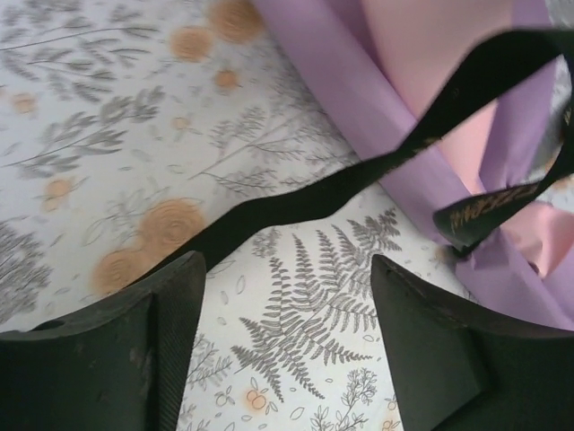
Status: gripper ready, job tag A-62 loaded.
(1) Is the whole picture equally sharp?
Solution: No, the printed ferns near the middle are fairly sharp, while the edges look blurry.
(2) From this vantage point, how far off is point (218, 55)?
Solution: 26.5 centimetres.
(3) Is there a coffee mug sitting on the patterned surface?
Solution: No, there isn't.
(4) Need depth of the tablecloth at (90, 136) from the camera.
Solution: 23.5 centimetres.
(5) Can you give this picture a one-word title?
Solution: Botanical
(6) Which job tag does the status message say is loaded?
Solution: The loaded job tag is A-62.
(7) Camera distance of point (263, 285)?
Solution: 24.1 centimetres.
